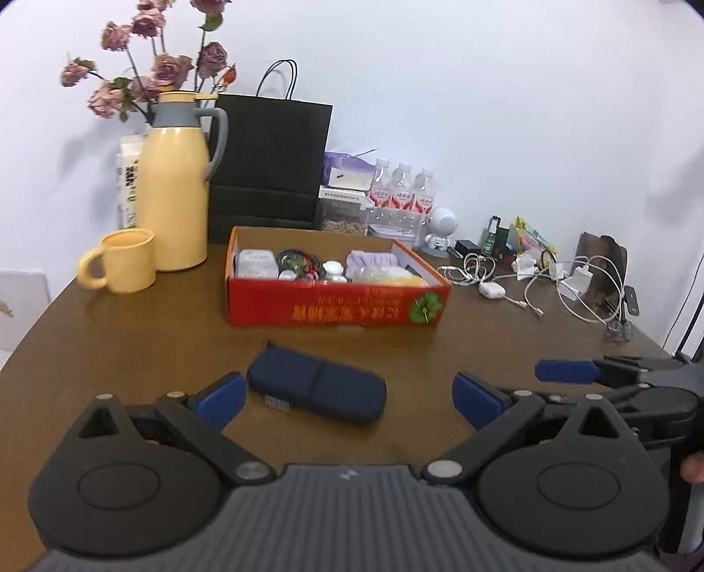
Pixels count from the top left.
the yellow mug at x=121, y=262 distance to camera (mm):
398
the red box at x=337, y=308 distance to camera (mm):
437
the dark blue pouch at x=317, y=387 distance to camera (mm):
307
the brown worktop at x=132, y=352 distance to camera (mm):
319
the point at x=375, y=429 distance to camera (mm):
303
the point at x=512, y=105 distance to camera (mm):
765
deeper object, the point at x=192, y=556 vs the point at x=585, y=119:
point at x=585, y=119
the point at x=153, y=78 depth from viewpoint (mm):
409
